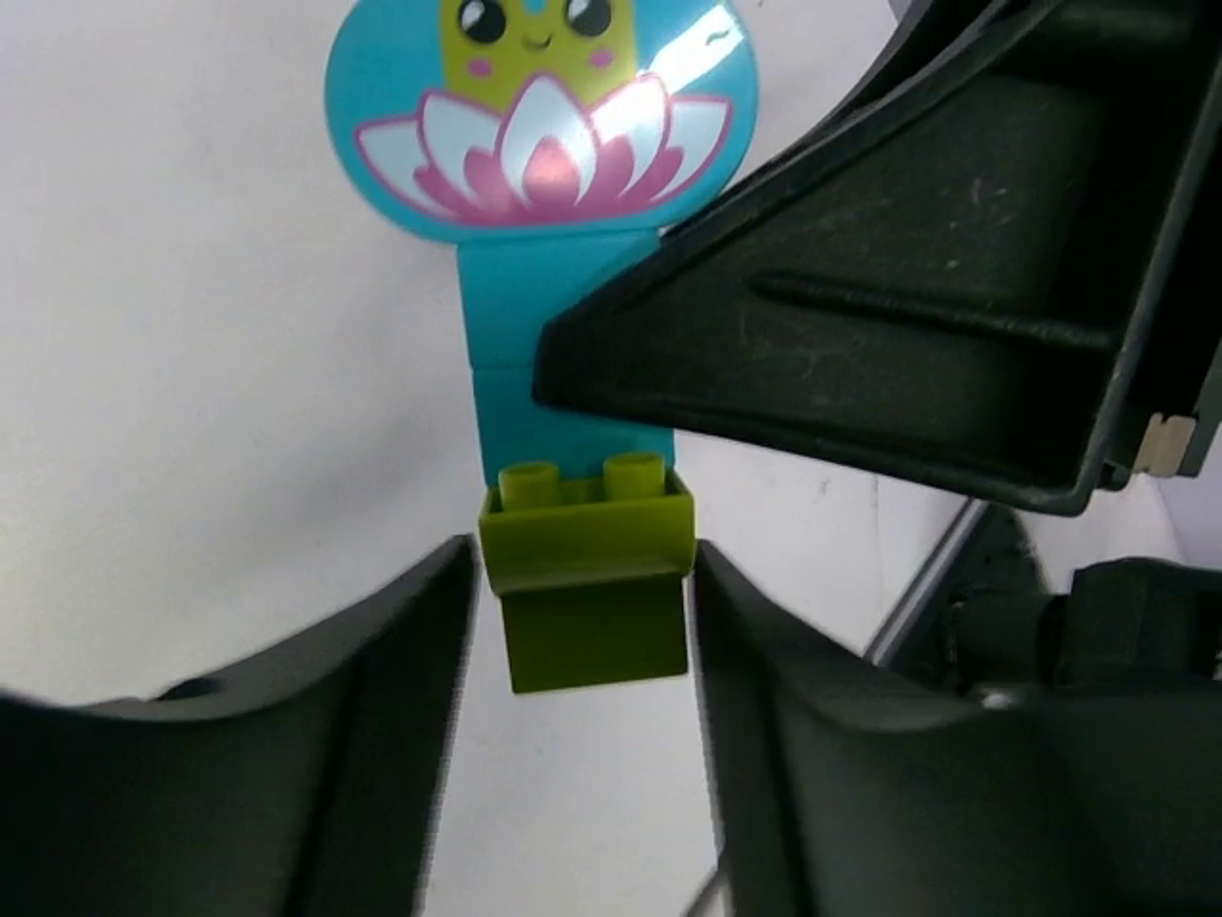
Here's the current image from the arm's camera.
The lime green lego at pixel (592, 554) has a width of 3.2 centimetres.
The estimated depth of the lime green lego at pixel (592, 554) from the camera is 11.5 centimetres.
